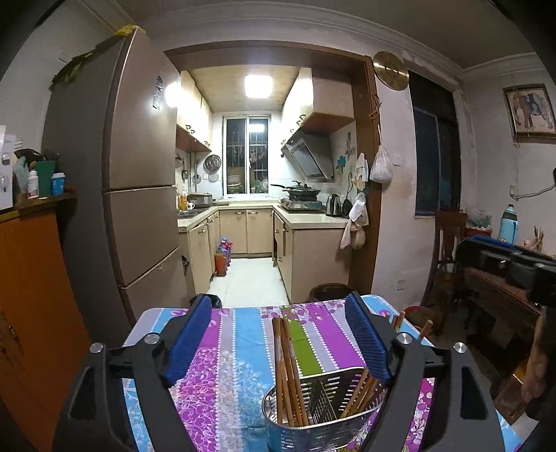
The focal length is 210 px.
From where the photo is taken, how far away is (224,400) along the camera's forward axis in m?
0.298

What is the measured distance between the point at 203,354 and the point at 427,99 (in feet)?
7.735

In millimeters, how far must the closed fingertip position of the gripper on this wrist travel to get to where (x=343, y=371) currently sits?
191

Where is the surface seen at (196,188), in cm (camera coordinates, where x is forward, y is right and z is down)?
(321.0, -129.1, -76.7)

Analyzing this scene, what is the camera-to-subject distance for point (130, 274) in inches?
26.07

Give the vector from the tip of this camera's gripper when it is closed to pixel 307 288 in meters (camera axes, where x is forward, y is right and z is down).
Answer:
(1.651, 0.261, 0.401)

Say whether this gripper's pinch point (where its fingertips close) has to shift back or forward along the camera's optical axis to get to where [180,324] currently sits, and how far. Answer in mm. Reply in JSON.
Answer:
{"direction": "back", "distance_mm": 44}

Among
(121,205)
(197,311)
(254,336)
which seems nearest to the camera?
(197,311)

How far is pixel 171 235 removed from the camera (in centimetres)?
104.1

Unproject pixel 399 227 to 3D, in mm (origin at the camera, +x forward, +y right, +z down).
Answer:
(1419, 919, -70)

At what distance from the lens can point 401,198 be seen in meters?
1.368

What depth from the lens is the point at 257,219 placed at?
3.035 metres

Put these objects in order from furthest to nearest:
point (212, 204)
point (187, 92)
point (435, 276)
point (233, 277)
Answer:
1. point (212, 204)
2. point (233, 277)
3. point (187, 92)
4. point (435, 276)

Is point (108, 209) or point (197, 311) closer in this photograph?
point (197, 311)

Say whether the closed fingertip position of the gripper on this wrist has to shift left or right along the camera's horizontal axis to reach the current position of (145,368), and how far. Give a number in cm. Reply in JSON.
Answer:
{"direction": "left", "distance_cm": 4.7}

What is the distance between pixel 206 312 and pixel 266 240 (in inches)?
119.05

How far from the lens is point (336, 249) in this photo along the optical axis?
5.573ft

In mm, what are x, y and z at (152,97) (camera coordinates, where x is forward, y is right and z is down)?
(684, -554, -621)

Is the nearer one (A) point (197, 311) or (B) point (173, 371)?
(B) point (173, 371)

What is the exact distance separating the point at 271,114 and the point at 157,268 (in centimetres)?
314.9

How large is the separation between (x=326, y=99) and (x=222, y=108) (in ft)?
6.901

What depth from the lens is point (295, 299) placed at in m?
1.805

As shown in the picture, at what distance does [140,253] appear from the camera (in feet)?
2.436

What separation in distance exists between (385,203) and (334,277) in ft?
2.522

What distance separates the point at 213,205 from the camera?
300.5 cm

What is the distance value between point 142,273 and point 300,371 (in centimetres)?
72.0
